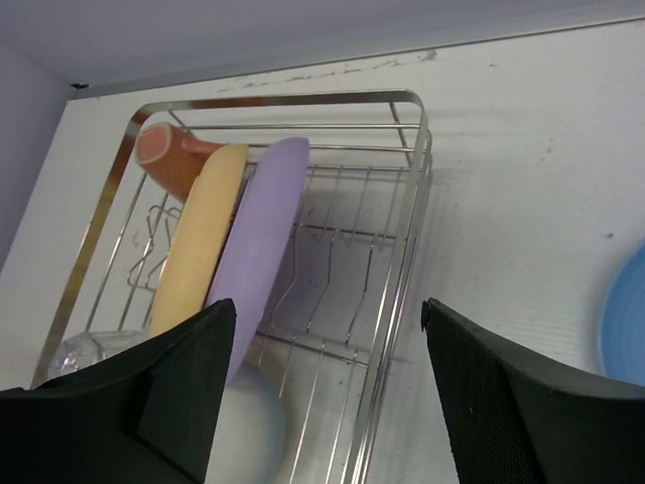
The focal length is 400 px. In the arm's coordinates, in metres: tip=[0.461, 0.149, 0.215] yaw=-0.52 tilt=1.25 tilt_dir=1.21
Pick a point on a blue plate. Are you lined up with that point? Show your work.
Blue plate: at (621, 335)
Going straight down, the gripper lands at: (436, 344)
Offset right in the picture ≈ 0.123 m
Offset up in the picture ≈ -0.002 m
Picture right, in the arm's axes = (cos(yaw), sin(yaw)) = (cos(-0.52), sin(-0.52)) = (0.868, -0.497)
Picture up, in the arm's axes = (-sin(yaw), cos(yaw)) = (0.497, 0.868)
Move = offset right × picture right + offset up × picture up = 0.123 × (0.868, -0.497) + (-0.002) × (0.497, 0.868) = (0.106, -0.063) m
Target = tip + move = (0.461, 0.149) + (0.106, -0.063) = (0.567, 0.086) m
Length of the move = √(0.106² + (-0.063)²) = 0.123 m
Lined up (within 0.02 m)? 0.123 ≥ 0.02, so no
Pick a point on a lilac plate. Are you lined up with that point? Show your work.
Lilac plate: at (258, 237)
Going straight down, the gripper lands at: (436, 344)
Offset right in the picture ≈ -0.059 m
Offset up in the picture ≈ 0.046 m
Picture right, in the arm's axes = (cos(yaw), sin(yaw)) = (cos(-0.52), sin(-0.52)) = (0.868, -0.497)
Picture up, in the arm's axes = (-sin(yaw), cos(yaw)) = (0.497, 0.868)
Move = offset right × picture right + offset up × picture up = -0.059 × (0.868, -0.497) + 0.046 × (0.497, 0.868) = (-0.028, 0.069) m
Target = tip + move = (0.461, 0.149) + (-0.028, 0.069) = (0.433, 0.218) m
Length of the move = √((-0.028)² + 0.069²) = 0.074 m
Lined up (within 0.02 m)? 0.074 ≥ 0.02, so no
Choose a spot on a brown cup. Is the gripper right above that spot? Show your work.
Brown cup: at (171, 155)
Going straight down, the gripper lands at: (436, 344)
Offset right in the picture ≈ -0.199 m
Offset up in the picture ≈ 0.166 m
Picture right, in the arm's axes = (cos(yaw), sin(yaw)) = (cos(-0.52), sin(-0.52)) = (0.868, -0.497)
Picture up, in the arm's axes = (-sin(yaw), cos(yaw)) = (0.497, 0.868)
Move = offset right × picture right + offset up × picture up = -0.199 × (0.868, -0.497) + 0.166 × (0.497, 0.868) = (-0.090, 0.243) m
Target = tip + move = (0.461, 0.149) + (-0.090, 0.243) = (0.371, 0.392) m
Length of the move = √((-0.090)² + 0.243²) = 0.259 m
Lined up (within 0.02 m)? 0.259 ≥ 0.02, so no
